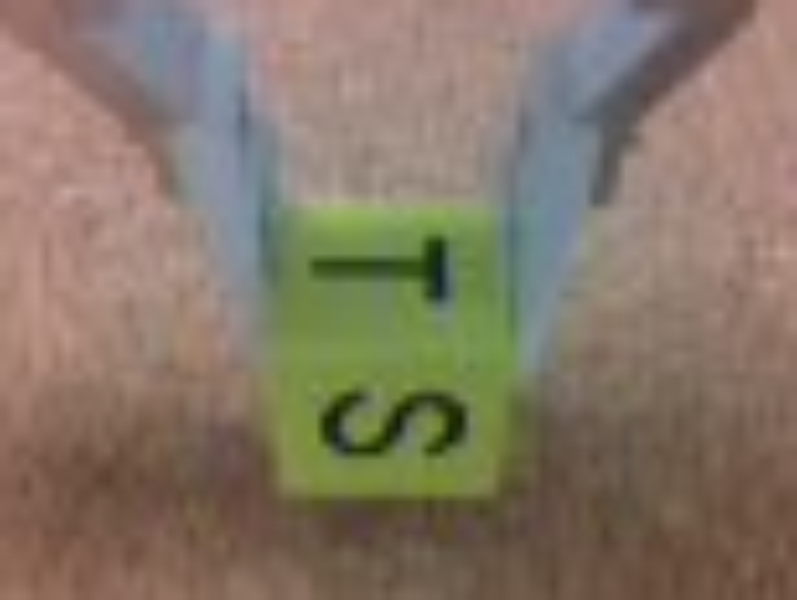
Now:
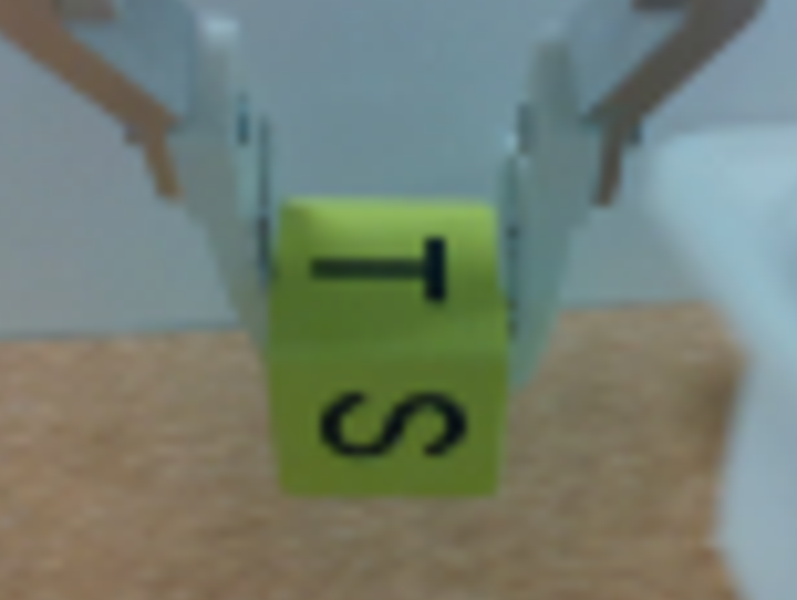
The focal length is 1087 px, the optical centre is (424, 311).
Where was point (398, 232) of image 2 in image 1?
moved
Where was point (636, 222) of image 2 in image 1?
out of view
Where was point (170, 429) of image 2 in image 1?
out of view
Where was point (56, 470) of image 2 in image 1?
out of view
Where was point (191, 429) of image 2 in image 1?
out of view
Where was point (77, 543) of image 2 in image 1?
out of view
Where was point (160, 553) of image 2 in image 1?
out of view
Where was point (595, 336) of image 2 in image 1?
out of view
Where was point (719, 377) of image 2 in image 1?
out of view
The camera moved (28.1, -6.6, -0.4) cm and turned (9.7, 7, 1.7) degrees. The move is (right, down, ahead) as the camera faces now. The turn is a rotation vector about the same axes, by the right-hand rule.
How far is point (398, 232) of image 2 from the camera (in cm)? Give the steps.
In image 1: it moved, so can't triangulate
Depth by eye ≈ 18.0 cm
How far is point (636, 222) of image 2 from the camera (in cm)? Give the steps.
In image 1: out of view, so can't triangulate
Depth by eye ≈ 40.2 cm
